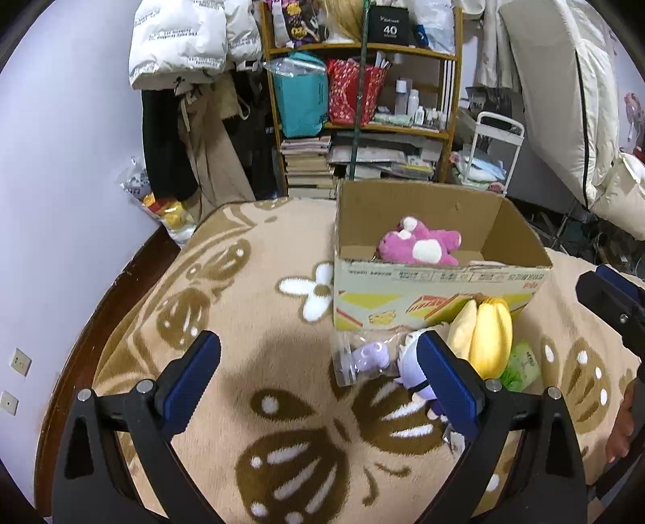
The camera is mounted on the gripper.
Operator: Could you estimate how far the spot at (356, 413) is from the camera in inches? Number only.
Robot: 8.2
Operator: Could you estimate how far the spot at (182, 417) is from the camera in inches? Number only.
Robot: 2.5
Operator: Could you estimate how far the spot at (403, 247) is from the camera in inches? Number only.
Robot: 11.9
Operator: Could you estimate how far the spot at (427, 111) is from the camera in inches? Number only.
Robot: 31.4
